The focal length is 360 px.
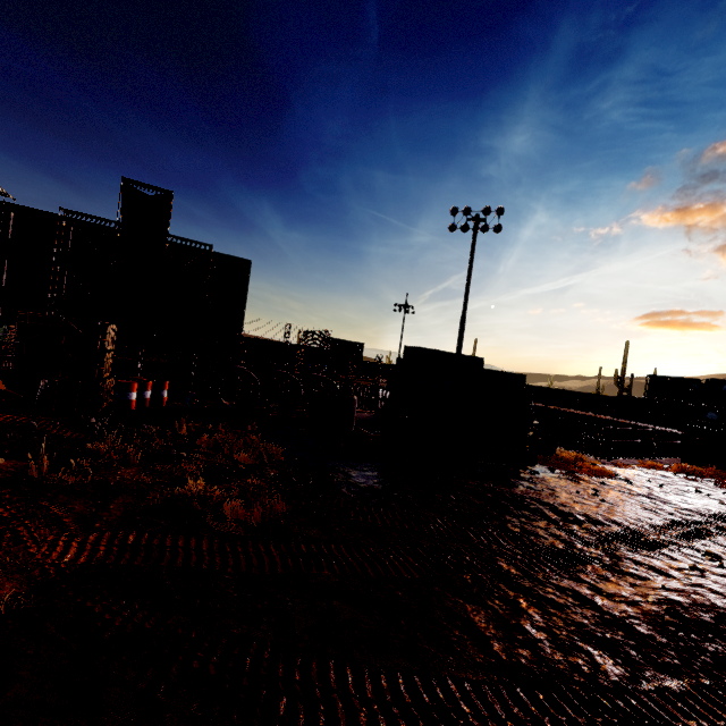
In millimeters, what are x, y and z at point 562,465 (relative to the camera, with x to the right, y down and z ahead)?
(6380, 3290, 11633)

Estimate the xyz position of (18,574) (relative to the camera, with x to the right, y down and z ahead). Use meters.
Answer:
(-3.50, 2.15, 3.69)

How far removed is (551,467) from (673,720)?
8.56 meters

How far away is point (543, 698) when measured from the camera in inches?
119

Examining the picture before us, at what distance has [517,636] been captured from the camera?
12.3 ft

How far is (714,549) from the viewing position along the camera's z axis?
6.52m

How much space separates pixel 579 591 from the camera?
4711 millimetres

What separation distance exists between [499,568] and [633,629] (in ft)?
4.86

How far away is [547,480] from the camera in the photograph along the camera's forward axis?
9.92m

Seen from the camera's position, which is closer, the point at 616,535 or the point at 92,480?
the point at 92,480

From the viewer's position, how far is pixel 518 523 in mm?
6605

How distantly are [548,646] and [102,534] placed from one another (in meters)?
5.26

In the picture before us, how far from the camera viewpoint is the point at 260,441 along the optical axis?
10.1 meters

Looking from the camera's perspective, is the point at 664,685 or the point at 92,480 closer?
the point at 664,685

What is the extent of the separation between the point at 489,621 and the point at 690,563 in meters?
4.38

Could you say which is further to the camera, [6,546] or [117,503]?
[117,503]

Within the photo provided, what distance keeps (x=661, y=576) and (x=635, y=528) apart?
1.93 metres

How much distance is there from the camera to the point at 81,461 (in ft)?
21.5

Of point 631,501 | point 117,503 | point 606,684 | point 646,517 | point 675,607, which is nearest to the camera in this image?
point 606,684

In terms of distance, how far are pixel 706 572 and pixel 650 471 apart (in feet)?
30.1

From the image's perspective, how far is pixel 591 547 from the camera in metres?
5.99

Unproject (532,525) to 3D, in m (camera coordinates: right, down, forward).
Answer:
(3.08, 2.96, 6.60)

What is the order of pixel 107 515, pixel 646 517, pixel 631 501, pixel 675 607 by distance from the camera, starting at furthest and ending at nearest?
1. pixel 631 501
2. pixel 646 517
3. pixel 107 515
4. pixel 675 607
